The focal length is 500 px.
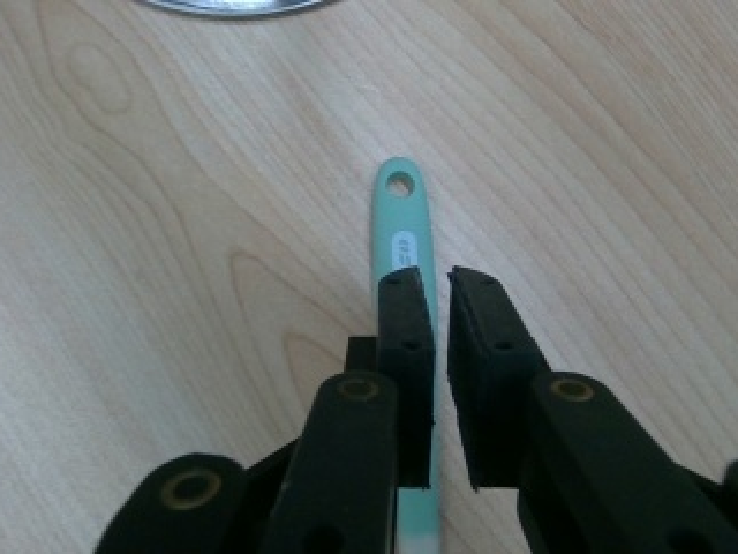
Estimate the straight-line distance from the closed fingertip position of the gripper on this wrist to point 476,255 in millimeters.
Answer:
45

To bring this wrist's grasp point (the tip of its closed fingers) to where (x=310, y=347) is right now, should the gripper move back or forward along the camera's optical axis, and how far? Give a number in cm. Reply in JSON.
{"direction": "forward", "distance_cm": 3.4}

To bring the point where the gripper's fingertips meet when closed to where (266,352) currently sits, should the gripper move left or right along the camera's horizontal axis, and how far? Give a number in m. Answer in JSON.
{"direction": "left", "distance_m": 0.044}

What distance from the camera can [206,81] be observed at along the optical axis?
15.1cm

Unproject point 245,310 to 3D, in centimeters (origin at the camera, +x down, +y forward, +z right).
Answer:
(1.0, 14.6, -3.5)

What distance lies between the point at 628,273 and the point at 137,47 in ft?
0.536

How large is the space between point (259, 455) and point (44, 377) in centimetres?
6.3

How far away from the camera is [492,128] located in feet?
0.504

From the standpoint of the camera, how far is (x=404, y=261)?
143 millimetres

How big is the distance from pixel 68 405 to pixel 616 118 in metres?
0.184

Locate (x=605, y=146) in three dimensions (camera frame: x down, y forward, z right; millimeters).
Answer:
(-41, 154, 75)

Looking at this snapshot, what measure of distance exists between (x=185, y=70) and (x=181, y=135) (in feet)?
0.065

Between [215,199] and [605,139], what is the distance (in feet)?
0.397

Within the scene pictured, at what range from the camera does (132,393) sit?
0.143 m

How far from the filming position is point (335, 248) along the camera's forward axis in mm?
149

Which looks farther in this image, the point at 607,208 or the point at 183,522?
the point at 607,208

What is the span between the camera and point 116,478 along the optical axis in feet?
0.463

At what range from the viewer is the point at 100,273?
0.478 feet

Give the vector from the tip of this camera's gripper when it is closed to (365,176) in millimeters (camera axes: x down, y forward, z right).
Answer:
(-37, 39, -15)

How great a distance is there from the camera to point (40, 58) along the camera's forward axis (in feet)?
0.494

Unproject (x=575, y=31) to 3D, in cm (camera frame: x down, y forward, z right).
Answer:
(-7.9, 15.7, 6.6)

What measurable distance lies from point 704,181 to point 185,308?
164 mm

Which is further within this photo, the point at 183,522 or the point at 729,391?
the point at 729,391

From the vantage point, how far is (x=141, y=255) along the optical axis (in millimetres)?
146
